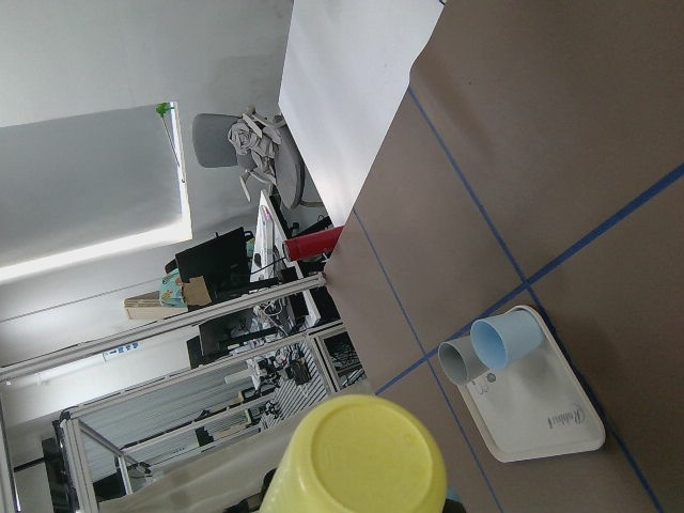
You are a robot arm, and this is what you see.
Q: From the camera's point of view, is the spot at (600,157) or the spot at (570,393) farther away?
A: It would be the spot at (570,393).
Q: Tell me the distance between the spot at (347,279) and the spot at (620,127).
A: Around 92.3 centimeters.
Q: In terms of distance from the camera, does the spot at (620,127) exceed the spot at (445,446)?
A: no
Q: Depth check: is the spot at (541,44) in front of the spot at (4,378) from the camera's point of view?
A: yes
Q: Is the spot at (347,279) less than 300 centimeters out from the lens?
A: yes
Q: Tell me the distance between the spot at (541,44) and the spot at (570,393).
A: About 47.8 centimeters, straight-line.
